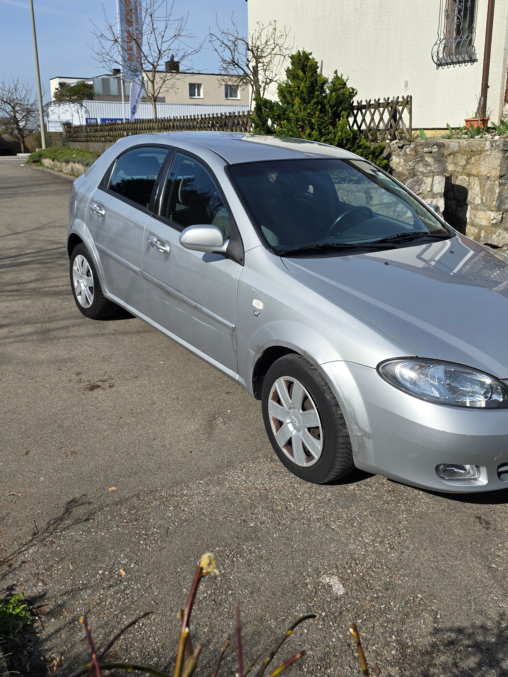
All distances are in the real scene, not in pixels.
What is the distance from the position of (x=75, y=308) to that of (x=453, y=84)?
8.21 meters

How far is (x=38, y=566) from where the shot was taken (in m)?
2.82

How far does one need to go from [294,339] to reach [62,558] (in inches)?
56.5

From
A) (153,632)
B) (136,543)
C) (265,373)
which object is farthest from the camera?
(265,373)

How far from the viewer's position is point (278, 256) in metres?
3.58

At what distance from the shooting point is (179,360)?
16.8 ft

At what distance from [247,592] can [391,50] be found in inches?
481

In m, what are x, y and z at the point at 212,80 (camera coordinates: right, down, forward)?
(-3.56, -22.28, 54.77)

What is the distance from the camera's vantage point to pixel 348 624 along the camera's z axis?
2521mm

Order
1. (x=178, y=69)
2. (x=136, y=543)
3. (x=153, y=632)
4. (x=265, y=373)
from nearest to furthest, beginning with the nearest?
(x=153, y=632)
(x=136, y=543)
(x=265, y=373)
(x=178, y=69)

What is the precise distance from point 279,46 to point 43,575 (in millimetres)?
16006

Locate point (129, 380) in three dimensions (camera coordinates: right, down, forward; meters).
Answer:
(-0.90, 0.30, 4.75)

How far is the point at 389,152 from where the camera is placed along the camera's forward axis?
8.11 m

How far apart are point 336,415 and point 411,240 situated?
1572 mm

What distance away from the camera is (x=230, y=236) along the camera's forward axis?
3.82 meters

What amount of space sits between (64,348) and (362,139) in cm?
500

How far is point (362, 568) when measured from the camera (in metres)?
2.82

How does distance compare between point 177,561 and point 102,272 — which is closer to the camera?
point 177,561

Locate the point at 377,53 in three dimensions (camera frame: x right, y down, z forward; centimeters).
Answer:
(253, -585, 1293)

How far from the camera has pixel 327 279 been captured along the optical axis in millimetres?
3370

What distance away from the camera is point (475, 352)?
2924 millimetres

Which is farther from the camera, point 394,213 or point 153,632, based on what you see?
point 394,213

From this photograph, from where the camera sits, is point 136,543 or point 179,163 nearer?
point 136,543
